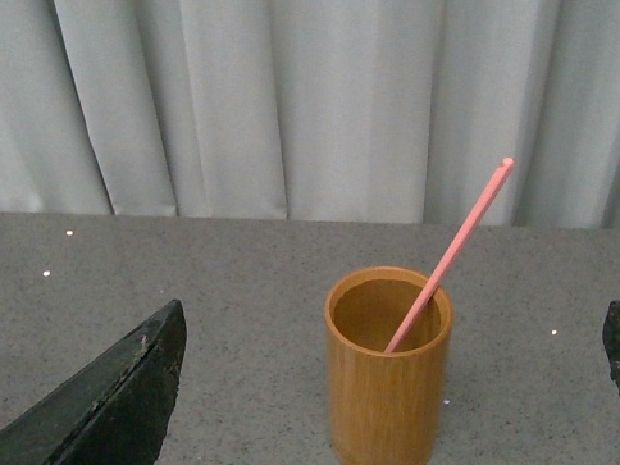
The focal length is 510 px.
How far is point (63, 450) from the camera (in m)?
0.064
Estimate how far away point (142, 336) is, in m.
0.085
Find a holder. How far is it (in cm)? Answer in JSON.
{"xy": [387, 370], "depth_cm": 29.0}
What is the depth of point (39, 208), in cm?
65.1
